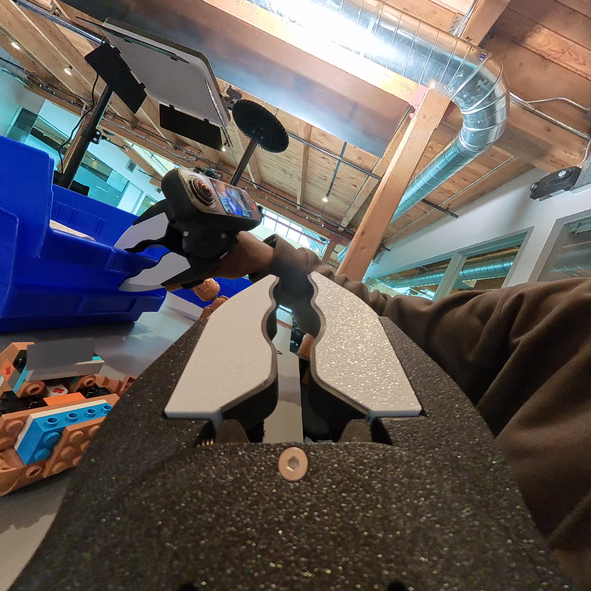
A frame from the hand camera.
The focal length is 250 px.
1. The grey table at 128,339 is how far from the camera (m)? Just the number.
0.312
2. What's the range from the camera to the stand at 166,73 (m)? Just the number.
0.644
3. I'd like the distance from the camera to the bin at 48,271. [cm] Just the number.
20.6
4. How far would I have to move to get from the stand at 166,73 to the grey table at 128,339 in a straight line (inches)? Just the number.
28.5
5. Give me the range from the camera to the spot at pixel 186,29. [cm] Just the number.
227.4
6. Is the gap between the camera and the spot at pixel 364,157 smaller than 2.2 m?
no
